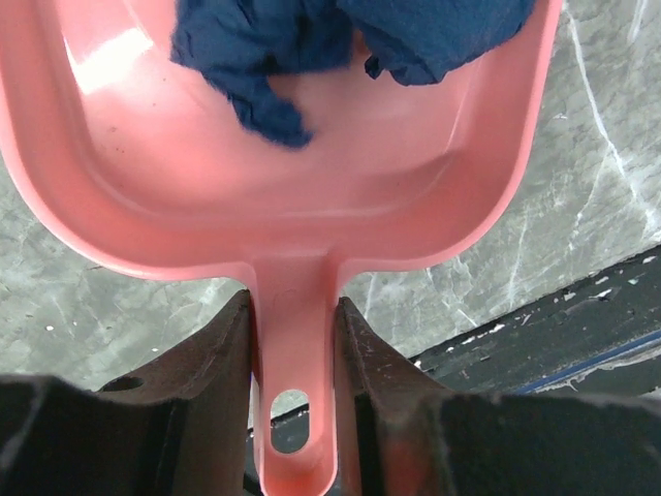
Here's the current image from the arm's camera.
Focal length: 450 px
Query: the depth at the spot at pixel (x=611, y=143)?
a) 28.3 centimeters b) 17.3 centimeters
Result: b)
Query: the depth at the pink dustpan at (x=190, y=155)?
a) 10.0 centimeters b) 14.1 centimeters
Result: b)
Query: the depth at the spot at pixel (x=186, y=215)?
a) 7.6 centimeters b) 14.4 centimeters c) 27.4 centimeters
Result: b)
Query: the depth at the spot at pixel (x=7, y=315)?
a) 17.9 centimeters b) 158.8 centimeters c) 76.7 centimeters d) 37.0 centimeters
Result: a)
Query: the depth at the spot at pixel (x=658, y=347)?
a) 24.8 centimeters b) 12.9 centimeters c) 91.7 centimeters d) 47.7 centimeters
Result: a)
Query: the depth at the spot at pixel (x=493, y=360)?
a) 16.1 centimeters b) 10.8 centimeters c) 24.2 centimeters
Result: c)
Query: In three-dimensional space, how far apart are the spot at pixel (x=186, y=215) and the pink dustpan at (x=190, y=155)?
a) 0.9 centimeters b) 1.9 centimeters
Result: b)
Query: From where this photo was taken, how far away is the spot at pixel (x=626, y=49)?
a) 15.2 centimeters b) 9.3 centimeters
Result: a)
